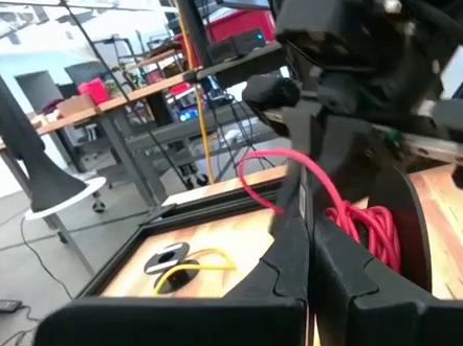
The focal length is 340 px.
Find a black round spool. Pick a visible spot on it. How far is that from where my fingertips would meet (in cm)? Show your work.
Where the fingertips would meet: pixel (309, 232), depth ~ 11.0 cm
Black round spool: pixel (172, 254), depth ~ 47.8 cm
Forward = object depth - fingertip depth = 47.8 - 11.0 = 36.8 cm
Right of the fingertips ~ -16.0 cm
Down from the fingertips ~ 9.7 cm
Straight-line distance = sqrt(forward**2 + right**2 + down**2) = sqrt(36.8**2 + (-16.0)**2 + 9.7**2) = 41.3 cm
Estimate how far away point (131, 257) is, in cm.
57.8
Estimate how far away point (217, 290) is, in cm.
42.0
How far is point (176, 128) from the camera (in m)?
2.355
